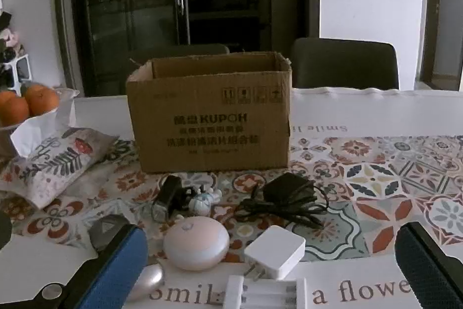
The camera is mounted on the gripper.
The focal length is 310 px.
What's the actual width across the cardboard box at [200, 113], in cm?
22.0 cm.
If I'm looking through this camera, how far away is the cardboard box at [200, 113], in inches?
15.9 in.
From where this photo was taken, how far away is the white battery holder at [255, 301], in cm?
25.2 cm.
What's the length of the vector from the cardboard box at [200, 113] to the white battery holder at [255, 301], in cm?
25.1 cm.
